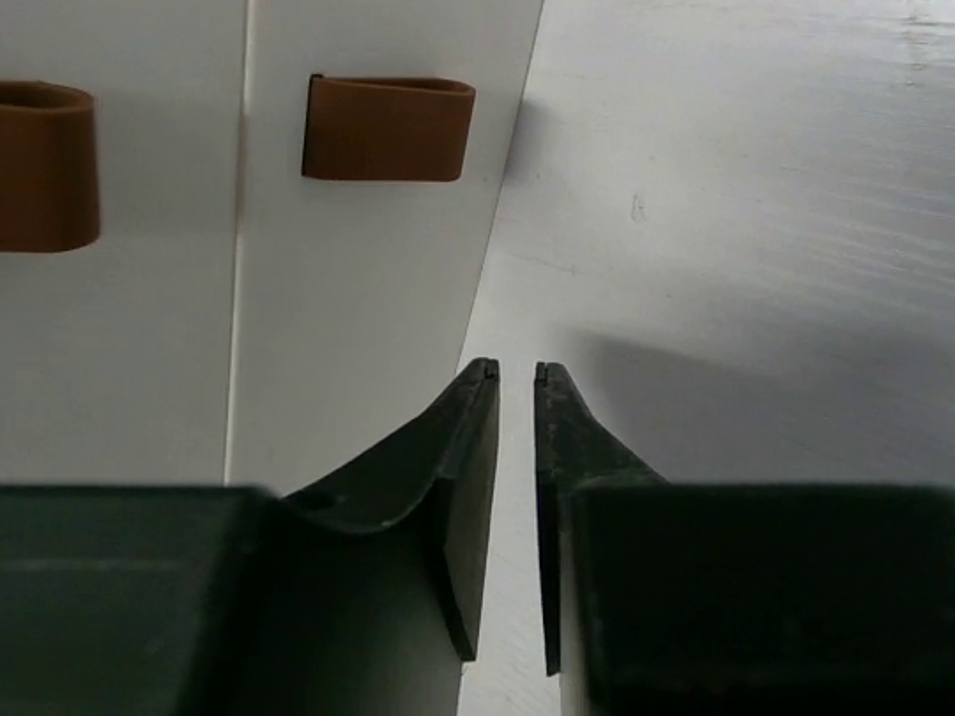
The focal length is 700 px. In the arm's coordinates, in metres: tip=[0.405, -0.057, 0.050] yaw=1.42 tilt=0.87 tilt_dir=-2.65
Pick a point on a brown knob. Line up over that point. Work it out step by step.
Brown knob: pixel (41, 122)
Where the gripper would land: (603, 337)
Error right in the image ≈ -0.013 m
Error up in the image ≈ 0.052 m
Image right, in the arm's axes = (cos(yaw), sin(yaw)) = (cos(1.42), sin(1.42)) = (0.150, 0.989)
Image up, in the arm's axes = (-sin(yaw), cos(yaw)) = (-0.989, 0.150)
Move = error right * image right + error up * image up = -0.013 * (0.150, 0.989) + 0.052 * (-0.989, 0.150) = (-0.053, -0.005) m
Goal = tip + move = (0.405, -0.057) + (-0.053, -0.005) = (0.352, -0.062) m
Distance to move = sqrt((-0.053)^2 + (-0.005)^2) = 0.053 m
Lined up before moving (within 0.02 m)? 0.053 >= 0.02, so no
